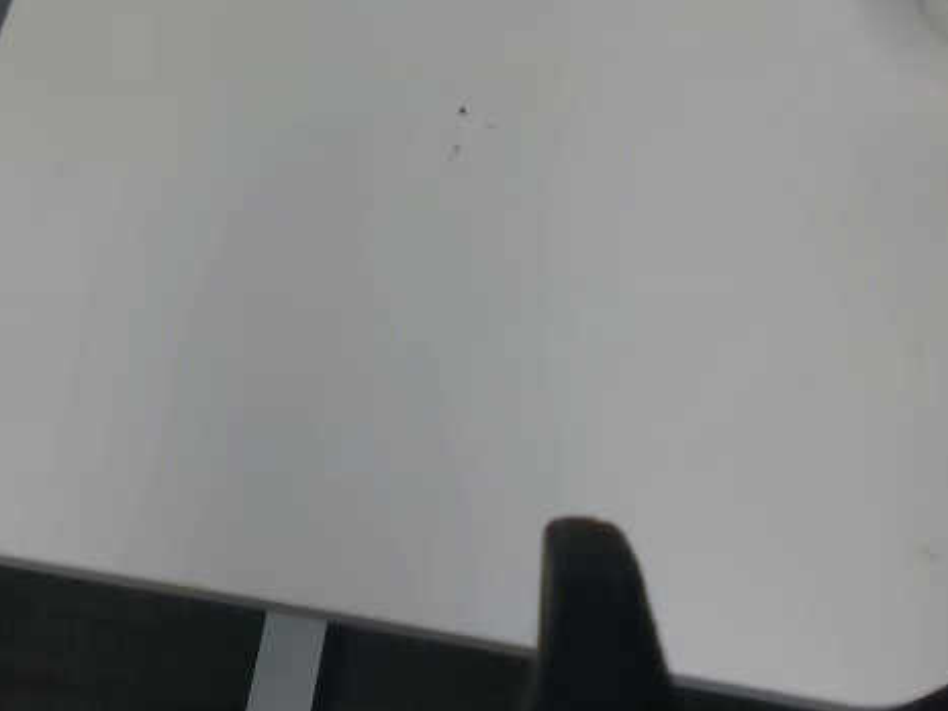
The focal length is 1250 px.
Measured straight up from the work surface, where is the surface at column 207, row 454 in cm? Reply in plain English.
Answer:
Its height is 0cm.
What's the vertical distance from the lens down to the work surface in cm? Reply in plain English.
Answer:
It's 47cm up.
